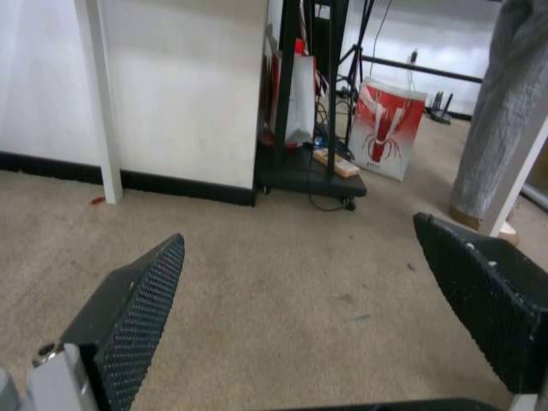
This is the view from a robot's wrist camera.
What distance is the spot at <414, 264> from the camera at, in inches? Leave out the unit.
32.8
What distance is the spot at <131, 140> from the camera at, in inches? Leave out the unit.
33.3
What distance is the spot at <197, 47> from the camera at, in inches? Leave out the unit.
29.8
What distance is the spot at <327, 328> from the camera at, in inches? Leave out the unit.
23.7
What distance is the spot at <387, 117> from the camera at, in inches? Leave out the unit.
49.0
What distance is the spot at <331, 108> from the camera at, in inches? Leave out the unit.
37.5
